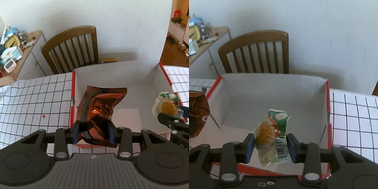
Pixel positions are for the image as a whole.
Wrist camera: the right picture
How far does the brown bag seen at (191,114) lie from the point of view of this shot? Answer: 16.1 cm
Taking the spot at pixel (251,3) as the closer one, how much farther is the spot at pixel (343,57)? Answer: 19.8 cm
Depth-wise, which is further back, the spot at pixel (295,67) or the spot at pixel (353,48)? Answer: the spot at pixel (295,67)
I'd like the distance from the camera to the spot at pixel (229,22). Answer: 94.8 cm
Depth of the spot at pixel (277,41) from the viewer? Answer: 88.7 cm
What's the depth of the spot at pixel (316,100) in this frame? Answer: 35.7 cm
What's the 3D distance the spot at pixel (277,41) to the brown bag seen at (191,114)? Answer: 82.3 cm
